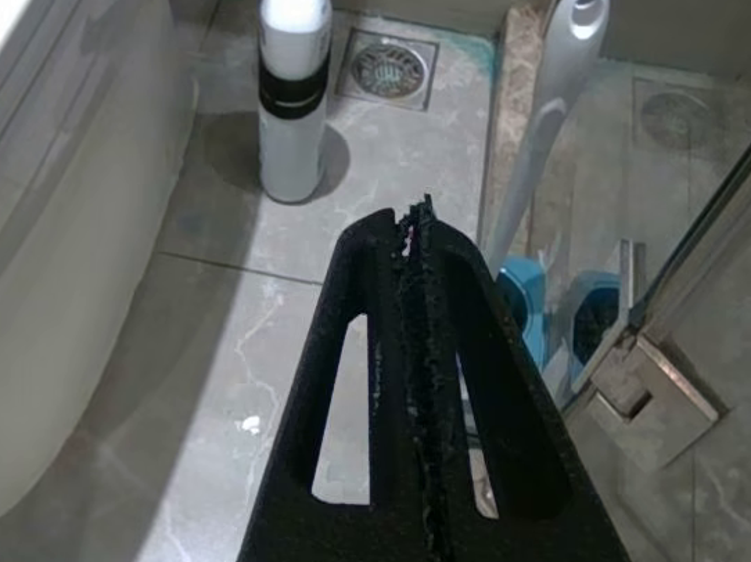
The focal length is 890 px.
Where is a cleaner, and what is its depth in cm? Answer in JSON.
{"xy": [295, 2], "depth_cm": 67.8}
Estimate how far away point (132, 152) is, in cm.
81.4
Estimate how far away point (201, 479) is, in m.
0.740
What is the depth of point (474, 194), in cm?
88.0
